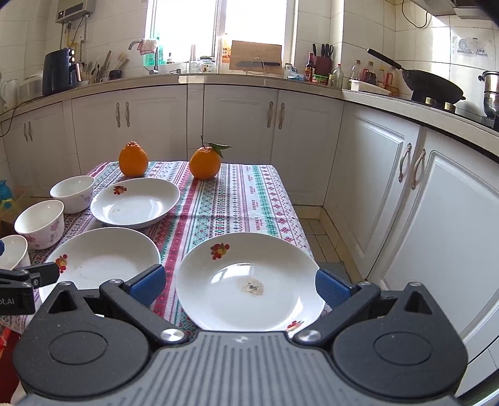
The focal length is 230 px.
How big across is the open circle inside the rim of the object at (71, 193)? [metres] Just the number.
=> 0.102
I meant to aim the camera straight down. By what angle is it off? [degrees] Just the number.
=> 62
